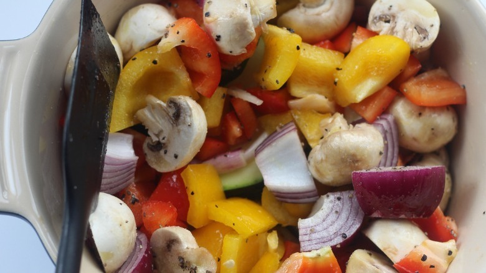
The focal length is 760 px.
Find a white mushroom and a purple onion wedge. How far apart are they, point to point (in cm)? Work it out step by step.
White mushroom: pixel (172, 131), depth ≈ 38.9 cm
Purple onion wedge: pixel (399, 191), depth ≈ 37.2 cm
Difference in the image plane ≈ 11.6 cm
Depth difference = 38.9 - 37.2 = 1.7 cm
Total distance = √(difference in the image plane² + depth difference²) = √(11.6² + 1.7²) = 11.7 cm
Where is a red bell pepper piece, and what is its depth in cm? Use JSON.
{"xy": [195, 54], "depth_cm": 39.3}
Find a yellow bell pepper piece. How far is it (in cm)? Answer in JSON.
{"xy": [147, 83], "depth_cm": 40.1}
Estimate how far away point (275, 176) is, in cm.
40.4
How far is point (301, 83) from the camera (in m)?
0.42
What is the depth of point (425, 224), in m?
0.40
